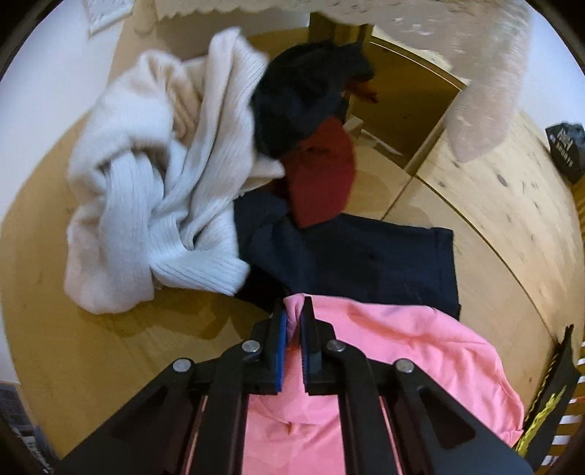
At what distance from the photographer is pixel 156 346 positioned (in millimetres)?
149

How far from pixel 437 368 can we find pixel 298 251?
5.67 inches

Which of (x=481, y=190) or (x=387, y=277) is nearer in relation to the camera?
(x=387, y=277)

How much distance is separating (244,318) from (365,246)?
11.5cm

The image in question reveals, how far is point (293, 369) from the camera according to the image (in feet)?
0.361

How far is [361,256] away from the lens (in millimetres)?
178

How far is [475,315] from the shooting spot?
0.168m

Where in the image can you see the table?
[109,358]

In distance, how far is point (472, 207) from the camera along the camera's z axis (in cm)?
22.1

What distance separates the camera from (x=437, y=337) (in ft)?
0.412

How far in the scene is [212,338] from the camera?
15.6 cm

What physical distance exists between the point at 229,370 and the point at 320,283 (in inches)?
4.42

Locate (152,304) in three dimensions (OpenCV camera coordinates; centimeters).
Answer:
(-12.3, 5.4, 16.3)

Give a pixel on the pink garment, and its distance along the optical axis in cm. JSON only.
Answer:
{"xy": [384, 339], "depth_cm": 13.1}

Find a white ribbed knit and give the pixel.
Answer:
(157, 204)

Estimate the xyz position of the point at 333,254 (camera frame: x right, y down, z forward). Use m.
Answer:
(0.033, 0.009, 0.179)

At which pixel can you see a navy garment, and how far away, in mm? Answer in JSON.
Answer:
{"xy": [365, 255], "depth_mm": 179}

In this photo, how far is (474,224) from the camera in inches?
8.30

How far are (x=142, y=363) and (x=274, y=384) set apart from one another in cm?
15.9

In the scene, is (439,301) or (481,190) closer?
(439,301)

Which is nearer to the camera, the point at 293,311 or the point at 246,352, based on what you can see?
the point at 246,352
